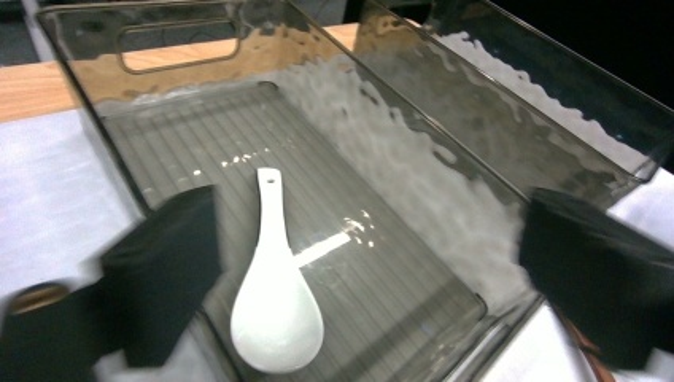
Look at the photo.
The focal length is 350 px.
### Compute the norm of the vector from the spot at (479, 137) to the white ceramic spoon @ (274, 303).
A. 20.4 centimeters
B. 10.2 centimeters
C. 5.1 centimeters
A

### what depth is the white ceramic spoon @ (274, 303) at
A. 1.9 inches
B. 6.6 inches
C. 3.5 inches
B

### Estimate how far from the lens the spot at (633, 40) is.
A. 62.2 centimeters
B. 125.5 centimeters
A

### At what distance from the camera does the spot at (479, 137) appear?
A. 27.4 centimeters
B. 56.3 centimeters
A

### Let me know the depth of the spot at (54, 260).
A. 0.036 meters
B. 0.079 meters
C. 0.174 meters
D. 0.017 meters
C

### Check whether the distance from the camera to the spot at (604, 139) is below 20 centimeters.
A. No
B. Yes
A

